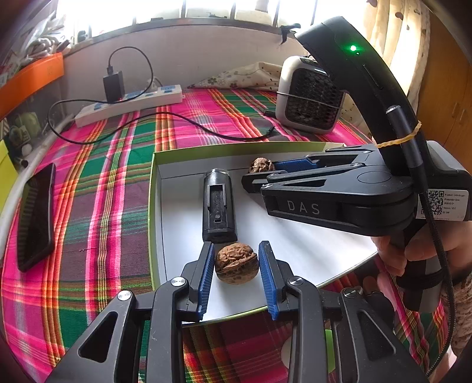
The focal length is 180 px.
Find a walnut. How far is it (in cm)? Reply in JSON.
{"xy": [236, 264], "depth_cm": 10.7}
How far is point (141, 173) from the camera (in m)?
0.185
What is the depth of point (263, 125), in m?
0.290
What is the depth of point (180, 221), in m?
0.151
